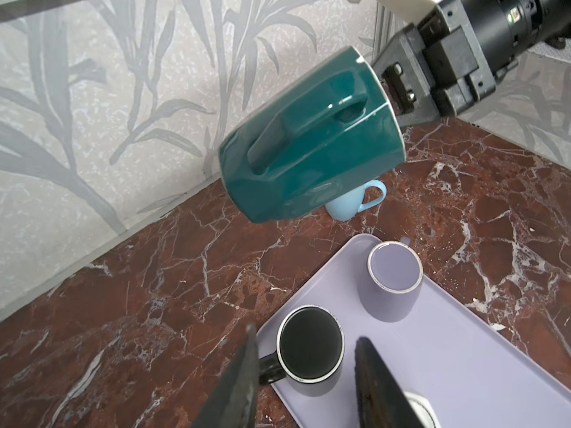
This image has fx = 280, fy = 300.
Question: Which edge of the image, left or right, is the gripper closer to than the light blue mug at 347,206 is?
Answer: left

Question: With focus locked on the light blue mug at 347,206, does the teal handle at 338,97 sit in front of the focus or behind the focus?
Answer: in front of the focus

